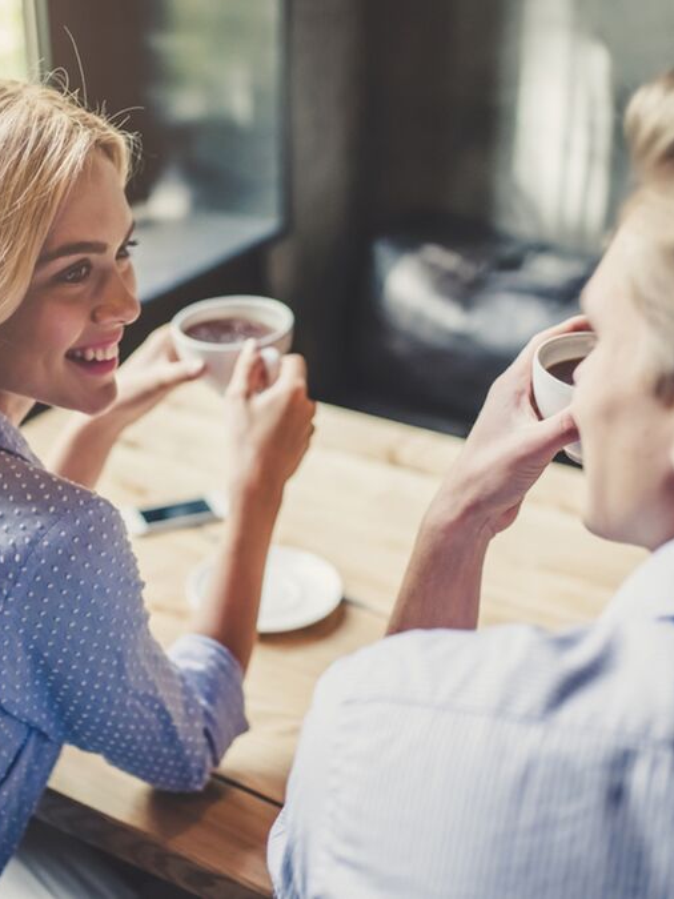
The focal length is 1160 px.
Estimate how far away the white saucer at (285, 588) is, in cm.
118.2
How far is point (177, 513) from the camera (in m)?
1.328
